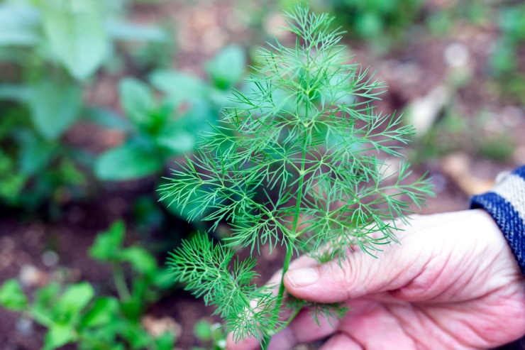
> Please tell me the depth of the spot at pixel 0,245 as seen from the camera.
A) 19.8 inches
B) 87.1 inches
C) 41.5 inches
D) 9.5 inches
A
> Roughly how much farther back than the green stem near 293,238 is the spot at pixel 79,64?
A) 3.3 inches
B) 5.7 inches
B
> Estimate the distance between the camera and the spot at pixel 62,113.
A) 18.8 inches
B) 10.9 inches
A
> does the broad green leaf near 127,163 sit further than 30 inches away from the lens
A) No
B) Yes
A
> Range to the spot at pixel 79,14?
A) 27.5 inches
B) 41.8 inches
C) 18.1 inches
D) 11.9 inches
C
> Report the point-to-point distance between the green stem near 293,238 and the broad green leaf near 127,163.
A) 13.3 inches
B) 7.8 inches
B
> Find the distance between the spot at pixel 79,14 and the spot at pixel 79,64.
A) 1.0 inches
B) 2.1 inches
B
